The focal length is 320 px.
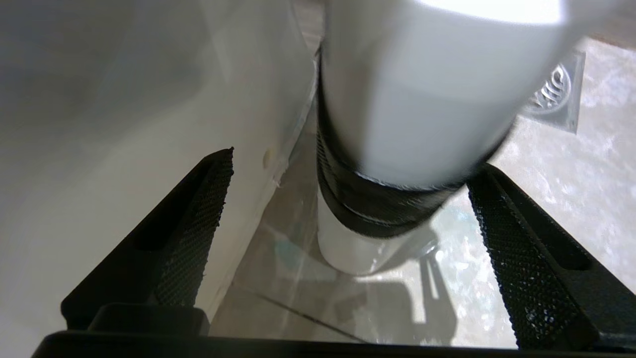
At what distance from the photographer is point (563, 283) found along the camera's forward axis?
0.071 metres

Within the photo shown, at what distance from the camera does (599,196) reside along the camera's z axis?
0.882 ft

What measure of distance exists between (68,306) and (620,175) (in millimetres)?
385

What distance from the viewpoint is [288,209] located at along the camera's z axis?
0.281 m

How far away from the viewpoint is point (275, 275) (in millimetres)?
250

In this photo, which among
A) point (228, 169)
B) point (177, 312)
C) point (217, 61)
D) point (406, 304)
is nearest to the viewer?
point (177, 312)

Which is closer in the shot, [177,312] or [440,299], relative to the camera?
[177,312]

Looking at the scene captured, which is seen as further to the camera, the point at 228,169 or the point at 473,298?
the point at 473,298

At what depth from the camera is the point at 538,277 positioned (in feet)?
0.256

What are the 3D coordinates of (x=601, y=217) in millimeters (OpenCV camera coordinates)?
(239, 32, 261)

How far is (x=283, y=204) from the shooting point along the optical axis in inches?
11.15

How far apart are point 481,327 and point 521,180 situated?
13.2 centimetres

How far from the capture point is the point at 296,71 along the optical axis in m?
0.288

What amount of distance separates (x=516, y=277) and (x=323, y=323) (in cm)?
17.6

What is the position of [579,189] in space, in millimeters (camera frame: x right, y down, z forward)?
(229, 10, 272)

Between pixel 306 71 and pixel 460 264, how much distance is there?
22.1 cm

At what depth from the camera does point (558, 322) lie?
0.233ft

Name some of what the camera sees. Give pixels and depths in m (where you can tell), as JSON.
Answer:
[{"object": "square floor drain", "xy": [551, 94], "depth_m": 0.315}, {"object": "black band", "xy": [377, 209]}]
